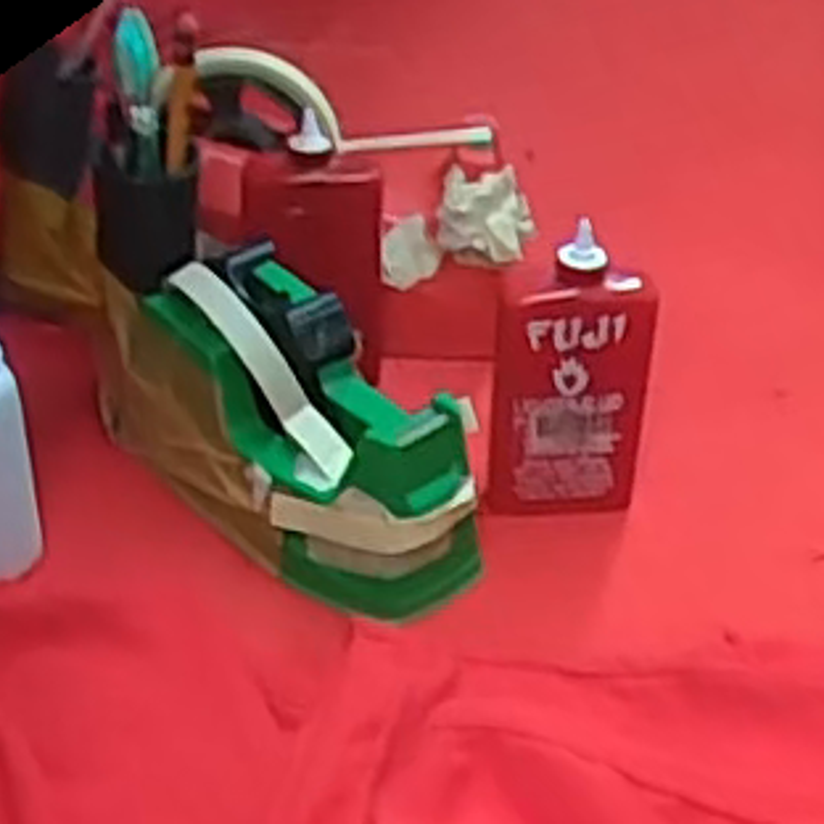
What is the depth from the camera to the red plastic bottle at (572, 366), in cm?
56.2
